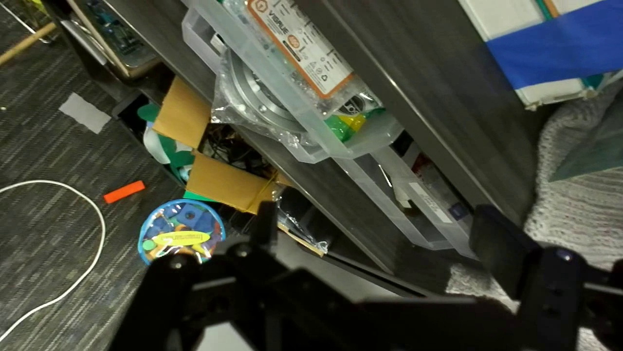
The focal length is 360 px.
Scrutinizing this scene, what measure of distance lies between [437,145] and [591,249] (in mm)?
151

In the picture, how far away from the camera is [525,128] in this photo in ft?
0.988

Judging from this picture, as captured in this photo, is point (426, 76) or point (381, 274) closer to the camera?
point (426, 76)

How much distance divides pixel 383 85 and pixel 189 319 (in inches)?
8.46

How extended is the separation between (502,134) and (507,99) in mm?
30

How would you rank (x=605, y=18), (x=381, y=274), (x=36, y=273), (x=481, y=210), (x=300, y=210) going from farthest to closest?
(x=36, y=273) → (x=300, y=210) → (x=381, y=274) → (x=605, y=18) → (x=481, y=210)

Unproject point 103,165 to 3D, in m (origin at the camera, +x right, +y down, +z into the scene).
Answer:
(-0.875, -0.040, 1.501)

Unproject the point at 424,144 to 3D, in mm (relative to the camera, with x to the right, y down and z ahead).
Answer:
(90, -25, 285)

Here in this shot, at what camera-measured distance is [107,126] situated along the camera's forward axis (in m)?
1.507

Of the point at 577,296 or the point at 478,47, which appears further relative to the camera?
the point at 478,47

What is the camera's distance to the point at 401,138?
529 millimetres

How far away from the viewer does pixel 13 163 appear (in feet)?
4.513

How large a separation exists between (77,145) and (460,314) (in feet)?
5.587

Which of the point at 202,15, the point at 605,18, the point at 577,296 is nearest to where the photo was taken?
the point at 577,296

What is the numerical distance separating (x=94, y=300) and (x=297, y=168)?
1.347m

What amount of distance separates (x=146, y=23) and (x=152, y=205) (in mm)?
1176

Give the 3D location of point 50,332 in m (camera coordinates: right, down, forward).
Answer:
(-1.046, 0.626, 1.430)

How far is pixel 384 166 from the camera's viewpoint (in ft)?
1.758

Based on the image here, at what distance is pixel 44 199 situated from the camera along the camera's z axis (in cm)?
143.4

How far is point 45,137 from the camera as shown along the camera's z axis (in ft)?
4.645

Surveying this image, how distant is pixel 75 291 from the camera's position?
1466mm

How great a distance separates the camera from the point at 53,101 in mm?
1427

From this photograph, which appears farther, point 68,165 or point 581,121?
point 68,165
